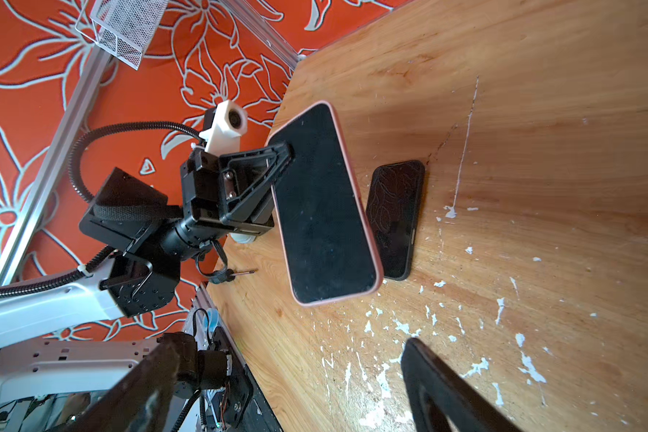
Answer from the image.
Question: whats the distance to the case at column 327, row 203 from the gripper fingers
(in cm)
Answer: 12.5

